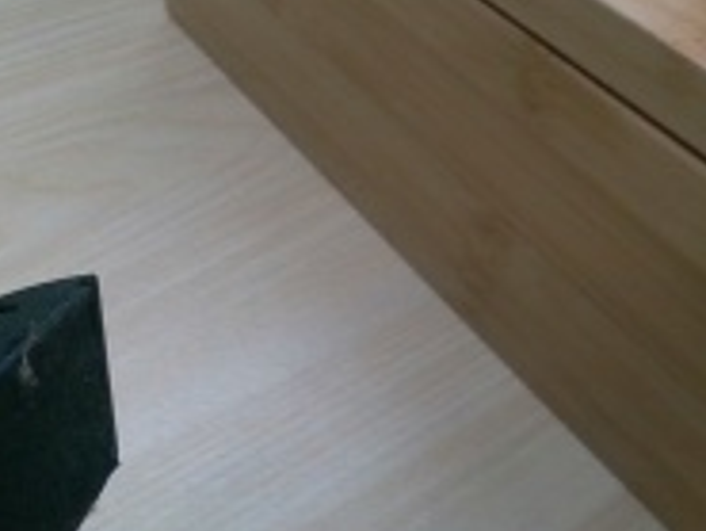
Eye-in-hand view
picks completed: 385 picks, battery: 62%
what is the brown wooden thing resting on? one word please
table
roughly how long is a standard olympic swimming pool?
an olympic swimming pool is 50 metres long.
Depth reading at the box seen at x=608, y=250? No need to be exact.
5 in
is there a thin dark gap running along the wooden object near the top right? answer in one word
yes
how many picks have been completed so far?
385 picks have been completed so far.
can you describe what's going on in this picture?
a brown wooden box-like object sits diagonally across the right side of a pale, wood-grained table. a dark, rough-looking gripper finger pokes in at the lower left, and the rest of the surface is clear.
